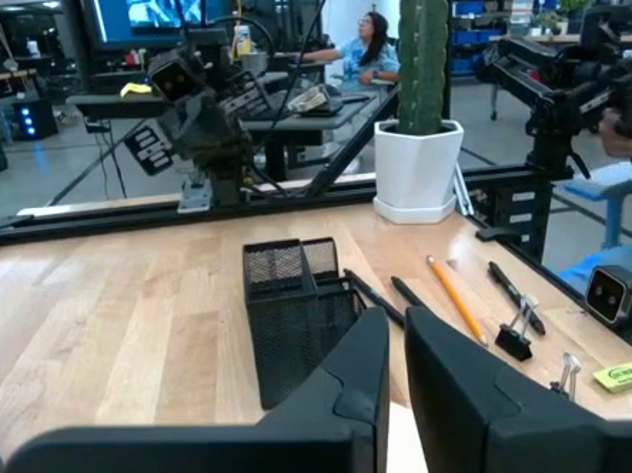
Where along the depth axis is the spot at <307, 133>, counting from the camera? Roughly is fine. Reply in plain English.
Somewhere near 117cm.
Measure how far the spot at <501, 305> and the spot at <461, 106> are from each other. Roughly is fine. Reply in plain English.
I get 569cm.
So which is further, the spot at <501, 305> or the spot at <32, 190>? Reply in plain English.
It's the spot at <32, 190>.
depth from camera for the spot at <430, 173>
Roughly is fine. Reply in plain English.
It's about 66cm away.
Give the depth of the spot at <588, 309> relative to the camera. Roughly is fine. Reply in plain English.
Estimated at 45cm.
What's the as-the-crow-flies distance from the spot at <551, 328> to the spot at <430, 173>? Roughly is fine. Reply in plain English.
My estimate is 30cm.
